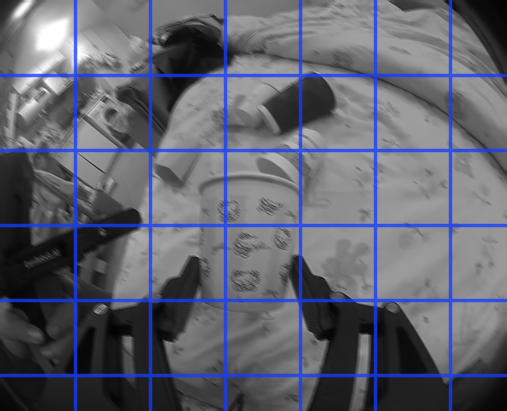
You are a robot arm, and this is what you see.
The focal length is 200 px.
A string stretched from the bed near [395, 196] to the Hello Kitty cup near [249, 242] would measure 214 mm.
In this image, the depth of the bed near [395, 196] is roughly 192 mm.
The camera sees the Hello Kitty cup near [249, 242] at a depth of 94 mm.
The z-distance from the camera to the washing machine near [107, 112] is 1991 mm.
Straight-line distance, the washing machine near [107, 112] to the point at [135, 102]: 2464 mm.
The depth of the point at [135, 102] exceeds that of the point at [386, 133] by 229 mm.
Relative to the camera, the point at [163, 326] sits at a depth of 63 mm.
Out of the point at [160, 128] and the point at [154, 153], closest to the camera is the point at [160, 128].
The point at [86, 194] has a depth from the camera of 1781 mm.
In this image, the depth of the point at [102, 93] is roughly 1876 mm.
